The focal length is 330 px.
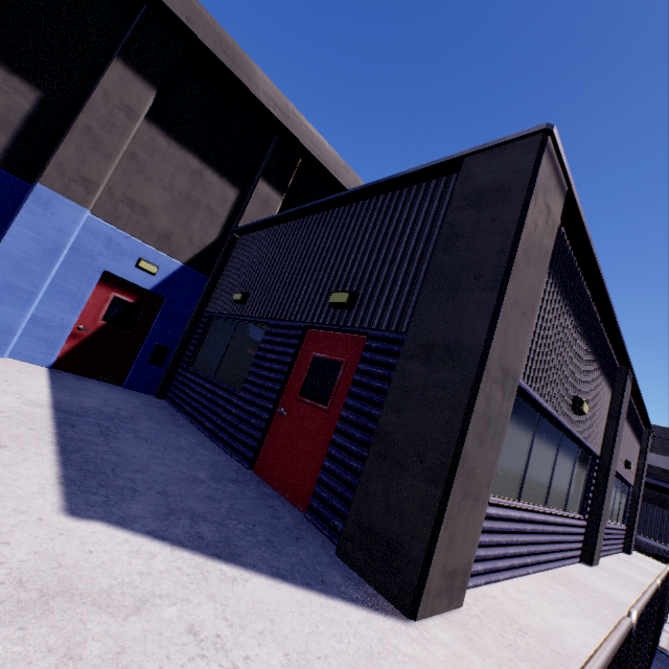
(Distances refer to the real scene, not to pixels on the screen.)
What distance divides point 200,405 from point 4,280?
4532 mm

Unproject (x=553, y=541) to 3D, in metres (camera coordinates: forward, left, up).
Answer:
(6.18, -4.04, -3.83)

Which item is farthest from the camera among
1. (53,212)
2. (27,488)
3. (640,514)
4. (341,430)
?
(640,514)

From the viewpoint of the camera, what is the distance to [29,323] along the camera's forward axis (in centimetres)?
713

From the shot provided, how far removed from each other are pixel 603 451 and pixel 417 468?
8.15 meters

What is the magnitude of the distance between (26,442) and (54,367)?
5.22 metres

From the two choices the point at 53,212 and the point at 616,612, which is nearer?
the point at 616,612

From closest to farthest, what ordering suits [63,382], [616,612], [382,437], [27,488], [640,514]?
[27,488]
[382,437]
[616,612]
[63,382]
[640,514]

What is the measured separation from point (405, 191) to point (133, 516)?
534 cm

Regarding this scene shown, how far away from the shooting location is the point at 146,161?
827 cm

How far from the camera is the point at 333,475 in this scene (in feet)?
13.4

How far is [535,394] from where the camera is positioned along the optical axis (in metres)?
4.81

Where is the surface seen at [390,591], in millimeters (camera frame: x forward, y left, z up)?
(2926, -489, -2245)

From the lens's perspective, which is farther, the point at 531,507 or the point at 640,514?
the point at 640,514

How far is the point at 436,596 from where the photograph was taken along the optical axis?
2.95 metres

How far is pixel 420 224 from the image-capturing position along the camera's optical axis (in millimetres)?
4781

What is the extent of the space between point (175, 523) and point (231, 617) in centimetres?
115

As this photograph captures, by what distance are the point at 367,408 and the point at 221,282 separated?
6721 mm

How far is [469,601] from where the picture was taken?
3576 millimetres

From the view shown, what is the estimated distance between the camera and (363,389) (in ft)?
14.1

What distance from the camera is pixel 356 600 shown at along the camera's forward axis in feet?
9.16

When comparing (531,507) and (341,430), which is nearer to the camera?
(341,430)

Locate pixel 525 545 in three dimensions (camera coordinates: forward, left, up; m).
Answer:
(5.11, -2.91, -3.22)
